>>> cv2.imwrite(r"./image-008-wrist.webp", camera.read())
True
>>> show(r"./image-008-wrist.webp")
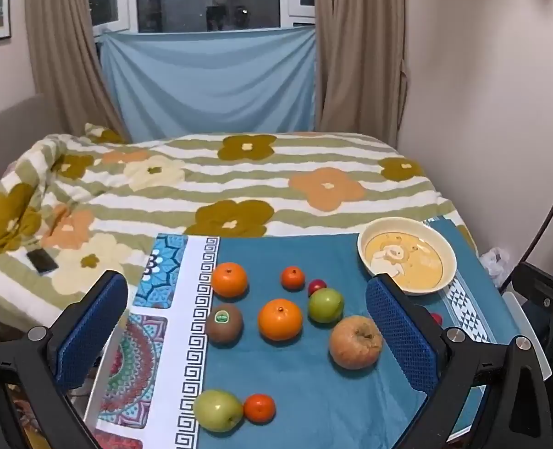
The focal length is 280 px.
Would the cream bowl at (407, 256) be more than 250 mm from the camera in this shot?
yes
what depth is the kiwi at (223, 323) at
357 mm
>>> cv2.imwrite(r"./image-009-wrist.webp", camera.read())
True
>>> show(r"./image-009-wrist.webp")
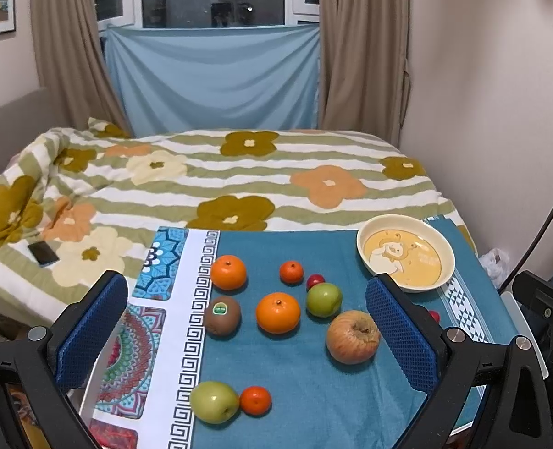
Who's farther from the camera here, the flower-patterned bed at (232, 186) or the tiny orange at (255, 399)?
the flower-patterned bed
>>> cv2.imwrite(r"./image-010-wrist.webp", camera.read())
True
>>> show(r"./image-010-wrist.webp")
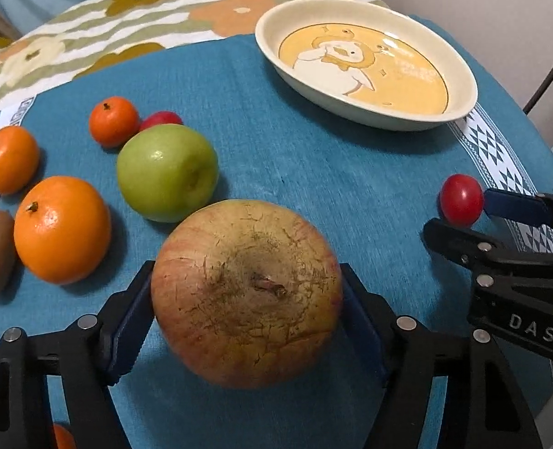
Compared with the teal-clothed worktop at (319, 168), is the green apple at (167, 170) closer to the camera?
yes
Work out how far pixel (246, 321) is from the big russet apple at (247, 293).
8 mm
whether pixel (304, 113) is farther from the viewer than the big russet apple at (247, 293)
yes
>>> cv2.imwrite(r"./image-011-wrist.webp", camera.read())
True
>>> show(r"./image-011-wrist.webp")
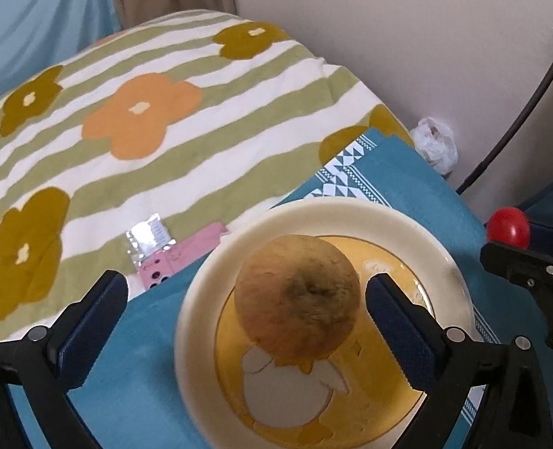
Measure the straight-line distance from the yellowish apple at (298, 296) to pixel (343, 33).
872 mm
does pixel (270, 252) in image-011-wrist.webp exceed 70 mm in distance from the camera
yes
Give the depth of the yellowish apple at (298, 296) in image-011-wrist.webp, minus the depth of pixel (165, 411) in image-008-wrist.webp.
-143 mm
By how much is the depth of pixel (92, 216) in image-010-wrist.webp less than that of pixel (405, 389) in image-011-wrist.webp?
45 mm
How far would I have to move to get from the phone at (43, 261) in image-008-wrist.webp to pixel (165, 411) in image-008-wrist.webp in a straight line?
716 mm
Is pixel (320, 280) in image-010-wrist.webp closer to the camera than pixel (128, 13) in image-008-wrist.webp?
yes
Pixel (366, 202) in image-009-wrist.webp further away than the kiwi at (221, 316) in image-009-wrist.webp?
yes
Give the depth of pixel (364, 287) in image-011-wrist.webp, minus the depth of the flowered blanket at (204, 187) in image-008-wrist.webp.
-844 mm
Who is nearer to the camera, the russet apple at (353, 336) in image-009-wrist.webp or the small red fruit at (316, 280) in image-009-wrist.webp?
the russet apple
